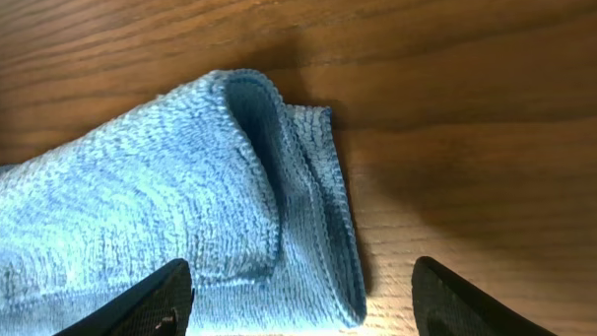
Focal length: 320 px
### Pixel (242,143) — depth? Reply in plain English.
11.9 cm or so.

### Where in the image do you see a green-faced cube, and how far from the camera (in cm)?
This photo doesn't show any green-faced cube.

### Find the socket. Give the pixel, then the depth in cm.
I can't tell, because I don't see any socket.

